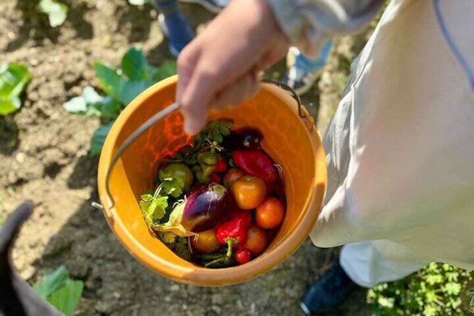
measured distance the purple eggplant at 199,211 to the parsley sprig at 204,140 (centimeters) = 12.8
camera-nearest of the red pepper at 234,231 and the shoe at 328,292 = red pepper
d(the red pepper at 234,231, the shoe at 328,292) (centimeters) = 39.6
